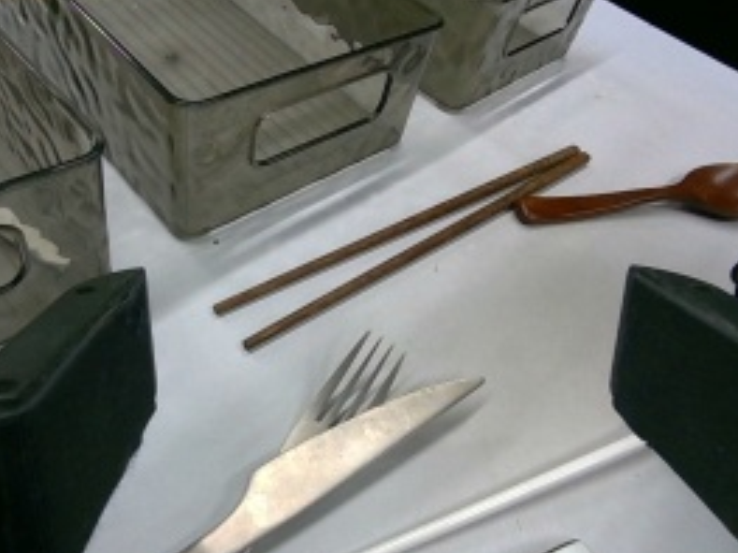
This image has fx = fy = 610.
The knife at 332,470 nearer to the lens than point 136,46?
yep

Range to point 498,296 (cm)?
approx. 29.6 cm

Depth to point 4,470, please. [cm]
approx. 6.1 cm

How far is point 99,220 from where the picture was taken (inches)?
approx. 8.3 in

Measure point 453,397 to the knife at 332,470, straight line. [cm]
approx. 5.6 cm

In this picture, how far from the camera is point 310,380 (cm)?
approx. 24.4 cm

